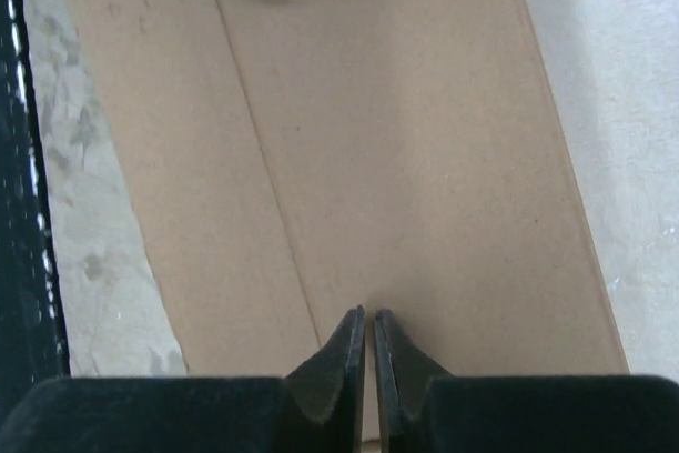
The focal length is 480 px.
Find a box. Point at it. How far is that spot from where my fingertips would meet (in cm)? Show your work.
Where the fingertips would meet: pixel (371, 303), depth: about 14.8 cm
Box: pixel (327, 100), depth: about 15.0 cm
Forward = object depth - fingertip depth = 15.0 - 14.8 = 0.2 cm
Right of the fingertips: about -1.3 cm
Down from the fingertips: about -6.3 cm
Total distance = sqrt(forward^2 + right^2 + down^2) = sqrt(0.2^2 + (-1.3)^2 + (-6.3)^2) = 6.4 cm
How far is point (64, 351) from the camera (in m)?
0.250
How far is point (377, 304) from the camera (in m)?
0.152
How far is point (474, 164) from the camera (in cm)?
14.3
